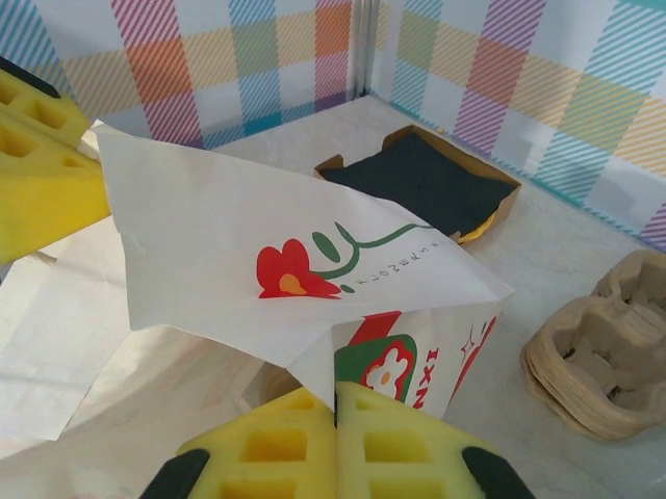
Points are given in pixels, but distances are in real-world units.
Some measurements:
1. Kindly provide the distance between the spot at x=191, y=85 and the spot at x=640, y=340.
I'd say 704 mm.
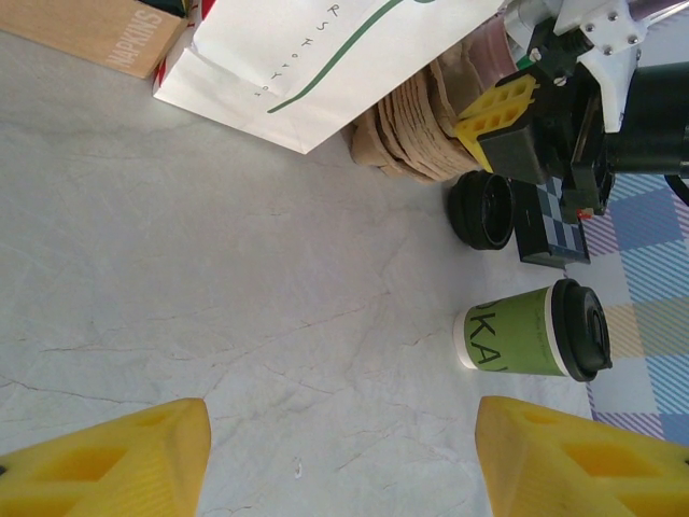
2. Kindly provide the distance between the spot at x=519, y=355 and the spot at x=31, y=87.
I'd say 390 mm.
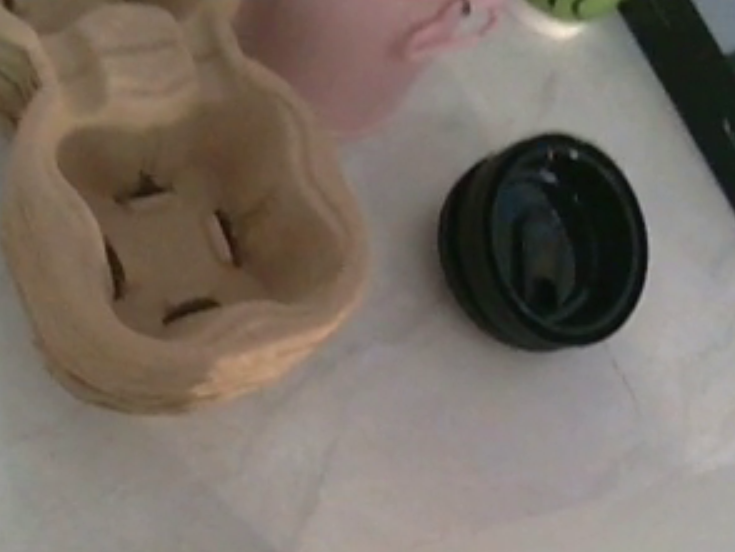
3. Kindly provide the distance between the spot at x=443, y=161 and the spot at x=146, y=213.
I'd say 171 mm.
